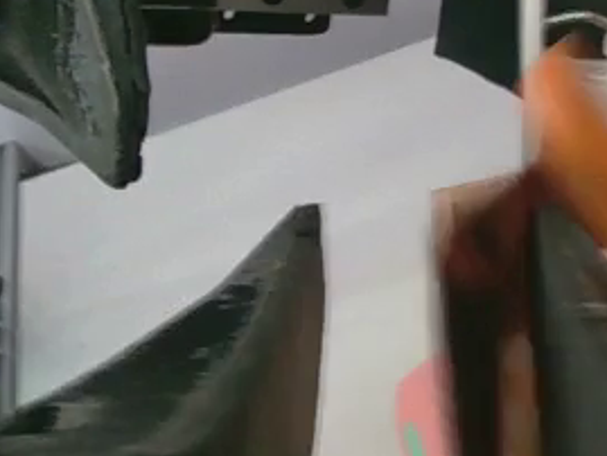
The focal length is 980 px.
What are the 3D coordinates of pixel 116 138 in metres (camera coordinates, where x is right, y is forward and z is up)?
(-0.025, 0.134, 0.012)

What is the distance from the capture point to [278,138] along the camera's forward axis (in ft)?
2.946

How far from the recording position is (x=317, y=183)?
0.839 m

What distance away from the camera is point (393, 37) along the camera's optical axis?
0.978 m

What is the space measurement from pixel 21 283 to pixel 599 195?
0.767m

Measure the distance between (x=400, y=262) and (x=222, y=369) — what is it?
66.2cm

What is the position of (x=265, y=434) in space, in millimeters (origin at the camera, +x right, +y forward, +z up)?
(-3, 95, -19)

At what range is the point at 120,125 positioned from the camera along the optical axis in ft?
0.435

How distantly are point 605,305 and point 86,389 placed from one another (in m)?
0.052

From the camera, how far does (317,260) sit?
131mm

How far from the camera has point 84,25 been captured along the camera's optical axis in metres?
0.141

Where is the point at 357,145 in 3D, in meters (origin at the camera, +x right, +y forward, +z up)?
(0.049, 0.859, 0.073)

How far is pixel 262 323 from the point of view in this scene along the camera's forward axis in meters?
0.101

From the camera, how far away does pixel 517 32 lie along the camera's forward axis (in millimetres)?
200

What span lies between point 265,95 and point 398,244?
29.7cm

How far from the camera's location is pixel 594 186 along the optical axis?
0.461 ft

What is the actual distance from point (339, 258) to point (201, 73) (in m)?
0.302
